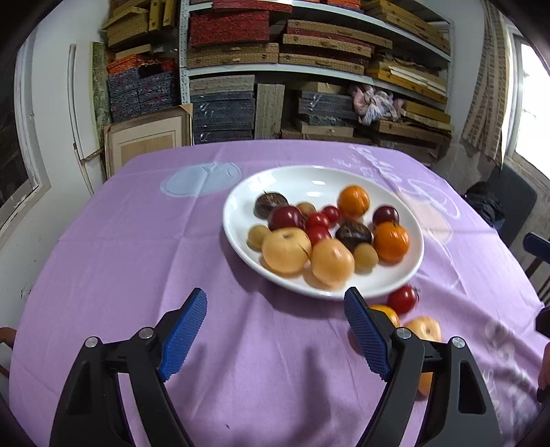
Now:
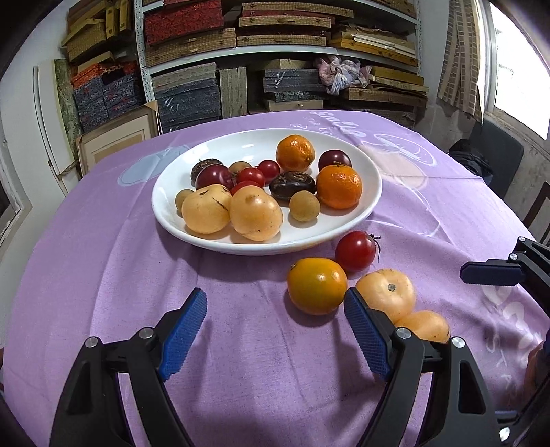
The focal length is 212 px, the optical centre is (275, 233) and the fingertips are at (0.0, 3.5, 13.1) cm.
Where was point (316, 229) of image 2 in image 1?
[375, 280]
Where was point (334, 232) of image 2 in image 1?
[393, 287]
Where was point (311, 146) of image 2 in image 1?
[368, 198]
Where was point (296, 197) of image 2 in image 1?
[361, 250]
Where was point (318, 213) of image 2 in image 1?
[375, 265]
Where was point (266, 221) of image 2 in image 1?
[345, 272]
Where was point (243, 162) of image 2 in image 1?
[308, 204]
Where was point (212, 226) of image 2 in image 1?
[293, 267]
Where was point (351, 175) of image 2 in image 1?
[403, 234]
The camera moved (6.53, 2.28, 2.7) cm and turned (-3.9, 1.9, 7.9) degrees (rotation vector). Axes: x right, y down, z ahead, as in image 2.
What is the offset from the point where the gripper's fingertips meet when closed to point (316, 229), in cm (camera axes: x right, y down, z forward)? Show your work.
Match in image 1: (375, 280)
Lens distortion: too large to triangulate
Depth by eye ≈ 18.7 cm
Right of the camera = (x − centre x) × depth ÷ focal length = (316 − 275) × 18.7 ÷ 212 = 3.6 cm
Down from the camera = (y − centre y) × depth ÷ focal length = (229 − 233) × 18.7 ÷ 212 = -0.4 cm
Offset = (right, down, depth) − fingertips = (3.6, -0.4, 18.7) − (0.0, 3.5, 13.1) = (3.6, -3.9, 5.6) cm
Between the fingers? no
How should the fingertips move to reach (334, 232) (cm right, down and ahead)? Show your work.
Match in image 1: (393, 287)
Lens distortion: too large to triangulate
Depth by eye ≈ 14.5 cm
Right of the camera ≈ 4.2 cm
Down from the camera ≈ -0.1 cm
Offset = (right, down, depth) − fingertips = (4.2, -0.1, 14.5) − (0.0, 3.5, 13.1) = (4.2, -3.6, 1.4) cm
Between the fingers? no
